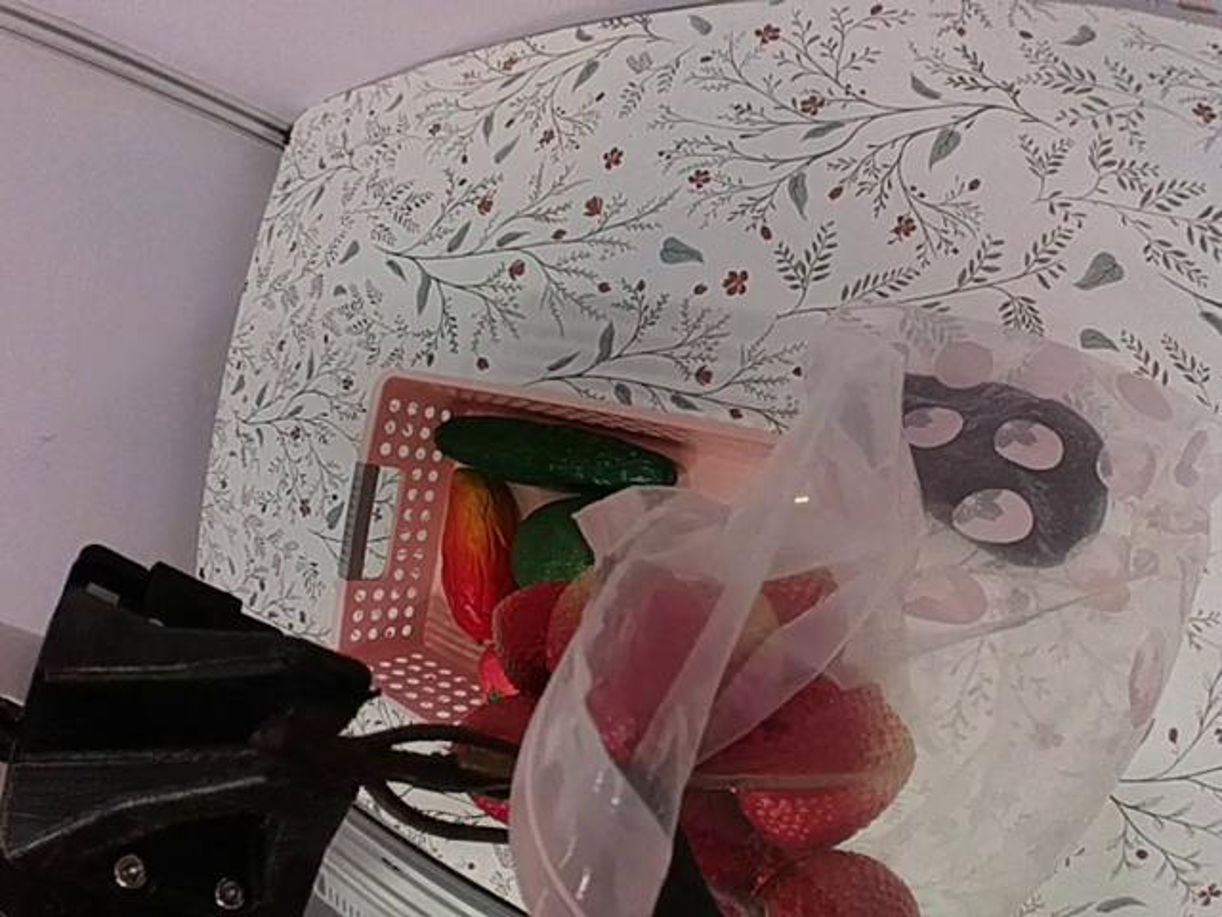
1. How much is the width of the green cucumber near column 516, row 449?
Something like 38 mm.
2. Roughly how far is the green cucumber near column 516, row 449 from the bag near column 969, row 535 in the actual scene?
They're about 261 mm apart.
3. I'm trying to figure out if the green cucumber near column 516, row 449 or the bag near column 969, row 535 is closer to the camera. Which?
The bag, it seems.
